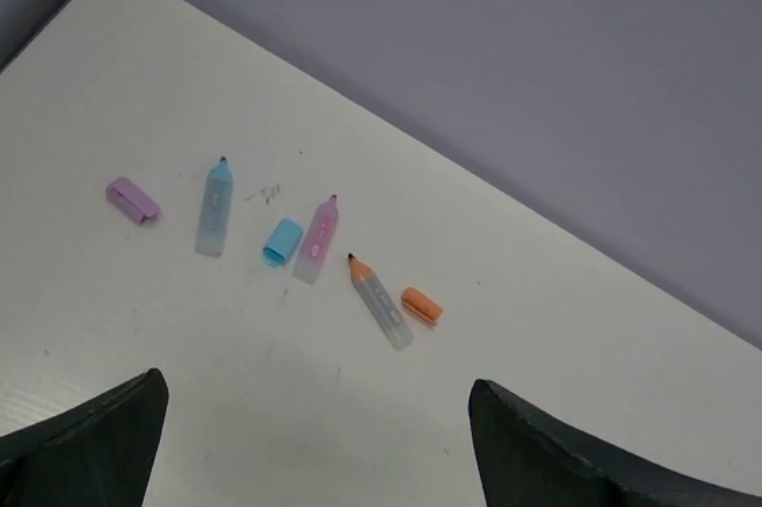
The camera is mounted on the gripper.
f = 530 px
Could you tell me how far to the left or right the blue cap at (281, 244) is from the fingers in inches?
2.0 inches left

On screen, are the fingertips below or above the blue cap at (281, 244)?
below

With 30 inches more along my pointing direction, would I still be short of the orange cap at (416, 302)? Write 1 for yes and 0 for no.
0

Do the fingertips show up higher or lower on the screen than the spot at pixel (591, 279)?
lower

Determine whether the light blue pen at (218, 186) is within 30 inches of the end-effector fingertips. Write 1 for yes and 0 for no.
1

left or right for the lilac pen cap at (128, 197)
left

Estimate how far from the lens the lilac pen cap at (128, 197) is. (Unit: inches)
17.4 inches

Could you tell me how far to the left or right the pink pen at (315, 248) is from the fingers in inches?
0.8 inches left

